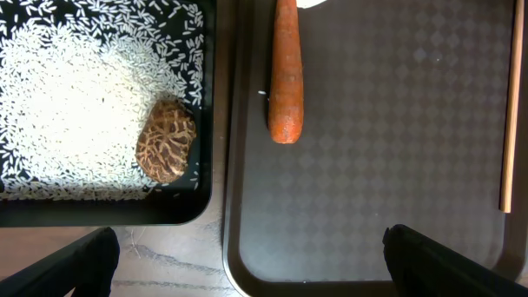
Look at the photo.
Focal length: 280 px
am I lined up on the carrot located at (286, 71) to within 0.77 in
No

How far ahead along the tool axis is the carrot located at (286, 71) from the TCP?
About 15.5 cm

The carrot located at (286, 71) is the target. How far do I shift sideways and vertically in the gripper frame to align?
Right by 2.7 cm / up by 2.3 cm

